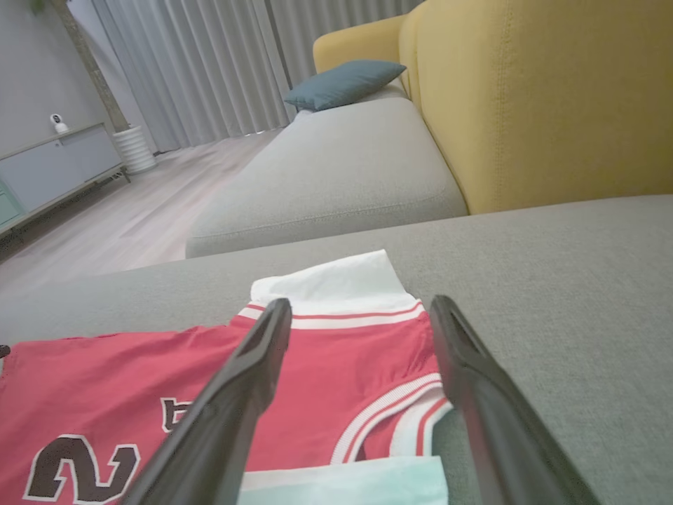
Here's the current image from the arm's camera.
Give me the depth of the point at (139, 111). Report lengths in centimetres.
387

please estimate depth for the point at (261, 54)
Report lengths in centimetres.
348

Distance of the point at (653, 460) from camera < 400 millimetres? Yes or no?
Yes.

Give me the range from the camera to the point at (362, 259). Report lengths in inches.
12

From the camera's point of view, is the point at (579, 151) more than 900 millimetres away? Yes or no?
No.

